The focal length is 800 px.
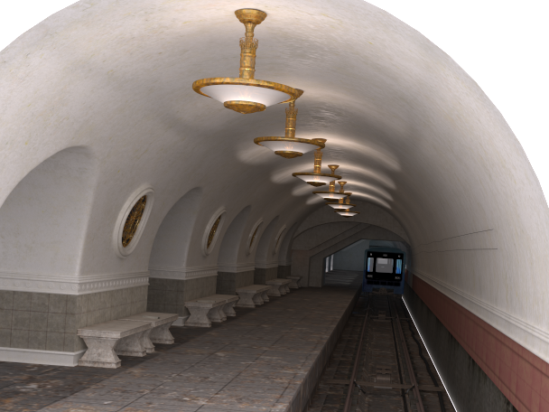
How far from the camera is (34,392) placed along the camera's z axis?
9102mm

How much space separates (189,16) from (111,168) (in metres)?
3.67

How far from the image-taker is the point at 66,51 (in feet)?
24.6

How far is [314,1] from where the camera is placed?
23.0 ft

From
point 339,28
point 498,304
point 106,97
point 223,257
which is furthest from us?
point 223,257

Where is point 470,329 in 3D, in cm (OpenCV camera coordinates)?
(310, 194, 1241)

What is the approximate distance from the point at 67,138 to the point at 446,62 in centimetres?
454

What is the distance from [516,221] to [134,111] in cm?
486

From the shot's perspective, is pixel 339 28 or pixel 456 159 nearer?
pixel 339 28

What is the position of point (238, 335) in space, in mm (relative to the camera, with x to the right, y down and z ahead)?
(-702, 2557, 15779)

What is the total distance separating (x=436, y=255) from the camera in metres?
20.0

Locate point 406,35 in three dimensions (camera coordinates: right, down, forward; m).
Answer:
(1.10, -1.41, 6.68)

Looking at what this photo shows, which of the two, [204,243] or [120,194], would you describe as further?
[204,243]

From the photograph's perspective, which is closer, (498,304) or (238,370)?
(498,304)

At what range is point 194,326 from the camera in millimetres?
16993

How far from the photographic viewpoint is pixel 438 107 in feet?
27.0

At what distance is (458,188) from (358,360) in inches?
379

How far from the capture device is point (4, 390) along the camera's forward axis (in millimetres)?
9124

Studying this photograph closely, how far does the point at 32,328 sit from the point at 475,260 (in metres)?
6.41

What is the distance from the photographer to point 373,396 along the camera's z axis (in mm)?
16194

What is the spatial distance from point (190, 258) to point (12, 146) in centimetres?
947

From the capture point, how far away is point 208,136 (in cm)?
1313

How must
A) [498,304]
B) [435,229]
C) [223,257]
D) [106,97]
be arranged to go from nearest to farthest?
1. [106,97]
2. [498,304]
3. [435,229]
4. [223,257]
